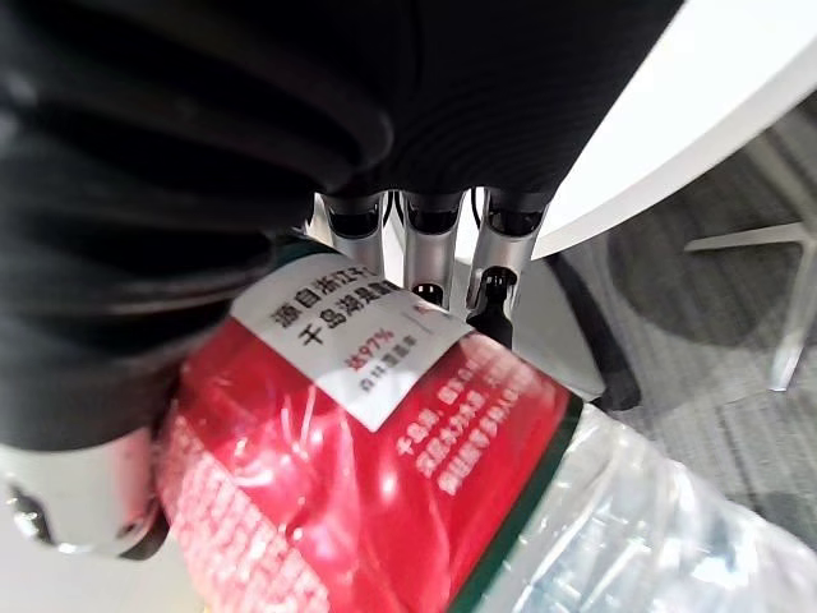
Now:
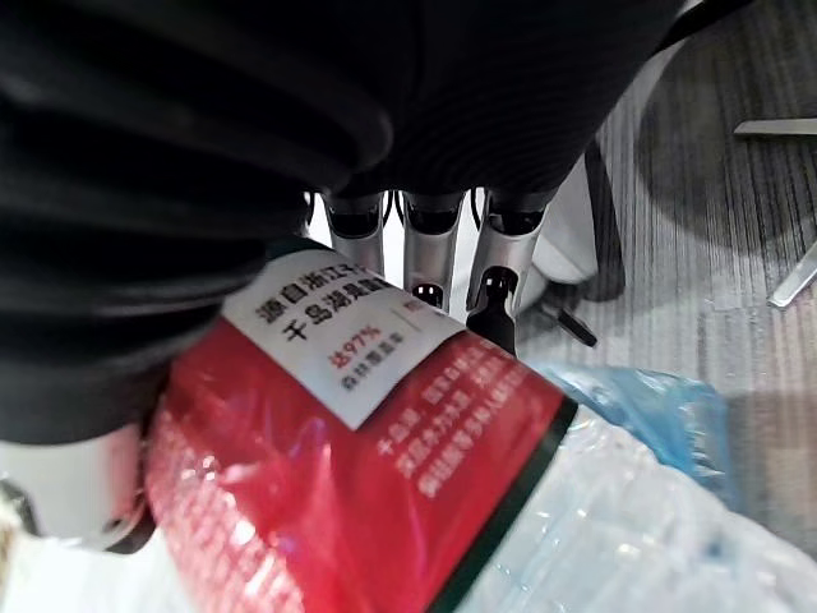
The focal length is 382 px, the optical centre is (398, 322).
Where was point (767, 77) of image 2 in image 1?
[696, 202]
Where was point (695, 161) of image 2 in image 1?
[662, 277]
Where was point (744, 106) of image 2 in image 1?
[687, 229]
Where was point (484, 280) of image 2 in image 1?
on the gripper
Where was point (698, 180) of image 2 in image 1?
[671, 292]
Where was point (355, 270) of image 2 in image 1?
on the gripper
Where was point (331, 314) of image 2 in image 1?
moved
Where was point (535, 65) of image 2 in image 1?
on the gripper
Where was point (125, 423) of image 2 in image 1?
on the gripper
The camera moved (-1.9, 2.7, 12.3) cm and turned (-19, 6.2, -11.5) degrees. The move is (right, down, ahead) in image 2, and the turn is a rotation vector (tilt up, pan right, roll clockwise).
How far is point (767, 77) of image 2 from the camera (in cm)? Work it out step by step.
In image 1: (696, 202)
Lens distortion: too large to triangulate
Estimated depth ≈ 58.1 cm
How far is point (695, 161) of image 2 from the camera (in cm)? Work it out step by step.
In image 1: (662, 277)
Lens distortion: small
Corrected for the turn = (662, 277) rotated by (19, -6.2, 11.5) degrees = (637, 200)
Parallax in x = 637 − 695 = -58 px
Pixels from centre = 637 − 398 = 239 px
Depth = (focal length × move right − pixels from centre × move ahead) / parallax = (382 × (-1.9) − 239 × 12.3) / (-58) = (-725.8 − 2939.7) / (-58) = -3665.5 / (-58) = 63.2 cm
